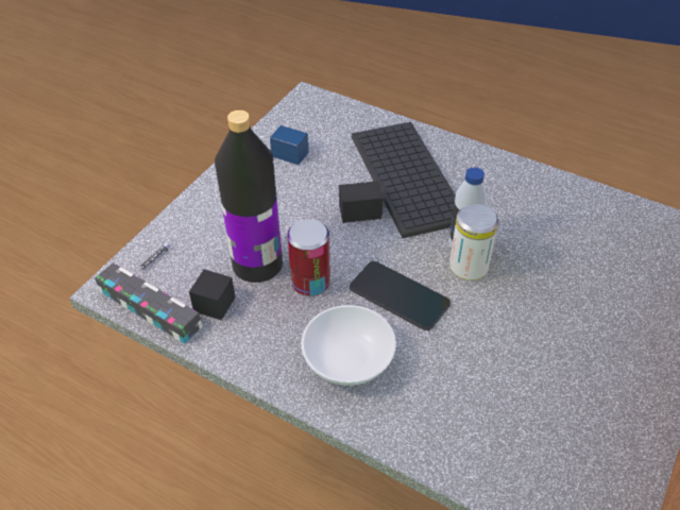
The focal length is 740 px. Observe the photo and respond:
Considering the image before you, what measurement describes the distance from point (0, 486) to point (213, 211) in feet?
3.652

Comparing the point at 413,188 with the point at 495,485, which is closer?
the point at 495,485

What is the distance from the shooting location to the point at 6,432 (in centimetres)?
204.4

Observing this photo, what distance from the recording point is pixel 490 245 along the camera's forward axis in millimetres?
1190

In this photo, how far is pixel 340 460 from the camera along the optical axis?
6.504 feet

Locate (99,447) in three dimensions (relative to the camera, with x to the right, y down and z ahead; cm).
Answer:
(-65.7, 52.6, 201.2)

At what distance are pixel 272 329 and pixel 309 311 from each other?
69mm

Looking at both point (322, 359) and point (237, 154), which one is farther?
point (322, 359)

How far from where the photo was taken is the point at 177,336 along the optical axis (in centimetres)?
115.4

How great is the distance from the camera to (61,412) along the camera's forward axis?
2.086 m

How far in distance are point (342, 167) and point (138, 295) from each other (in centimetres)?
48.4

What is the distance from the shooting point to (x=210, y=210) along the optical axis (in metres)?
1.363

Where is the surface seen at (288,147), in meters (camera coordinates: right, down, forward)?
(-0.100, -0.209, 1.426)

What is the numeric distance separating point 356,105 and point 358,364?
2.189ft

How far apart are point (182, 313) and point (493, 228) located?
50.6 centimetres

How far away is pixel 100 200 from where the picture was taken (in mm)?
2682

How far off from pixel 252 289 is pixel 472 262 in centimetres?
36.7

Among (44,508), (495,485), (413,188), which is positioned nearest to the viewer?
(495,485)

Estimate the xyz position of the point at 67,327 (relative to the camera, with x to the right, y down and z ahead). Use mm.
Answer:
(-846, 226, 2290)

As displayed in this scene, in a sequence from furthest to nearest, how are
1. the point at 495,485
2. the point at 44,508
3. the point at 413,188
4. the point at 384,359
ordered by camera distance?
1. the point at 44,508
2. the point at 413,188
3. the point at 384,359
4. the point at 495,485

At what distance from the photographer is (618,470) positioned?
1.011m

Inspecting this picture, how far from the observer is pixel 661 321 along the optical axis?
1.184 m

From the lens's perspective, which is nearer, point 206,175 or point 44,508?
point 206,175
